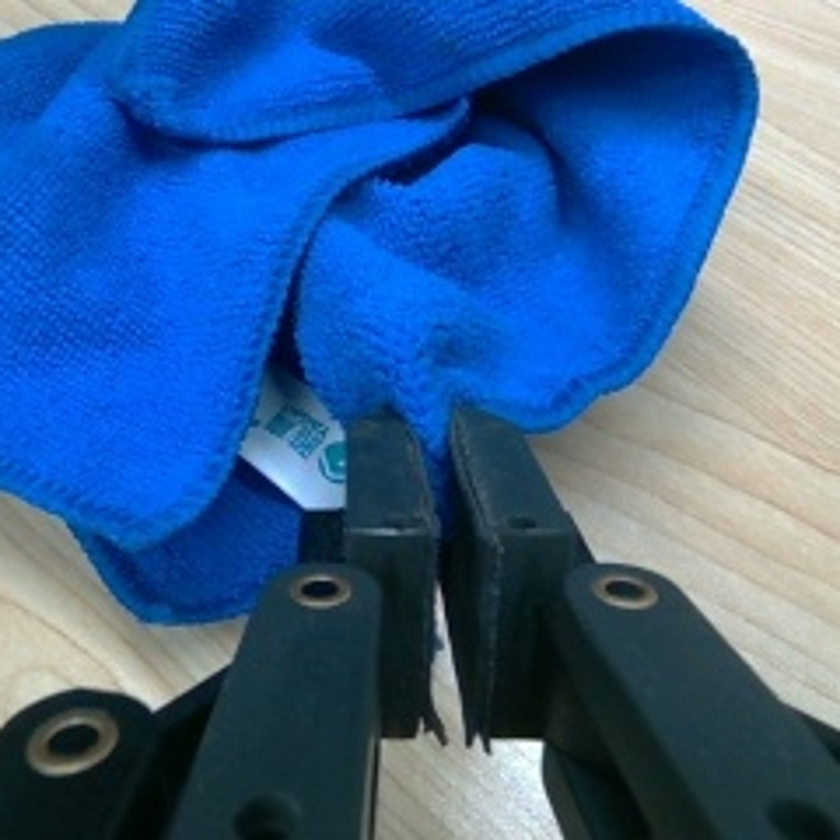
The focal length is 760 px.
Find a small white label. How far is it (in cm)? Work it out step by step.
Pixel: (295, 435)
Edges: (271, 477), (327, 410)
Span in pixels = sqrt((327 - 271)^2 + (477 - 410)^2) = 87 px
Real span: about 1.4 cm
Distance from the camera = focal length * real span / span in pixels = 760 * 1.4 / 87 = 12.2 cm
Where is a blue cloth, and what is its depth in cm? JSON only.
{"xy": [22, 236], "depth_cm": 13.0}
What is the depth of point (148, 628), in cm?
13.6
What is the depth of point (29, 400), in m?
0.115
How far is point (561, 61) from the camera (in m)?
0.152
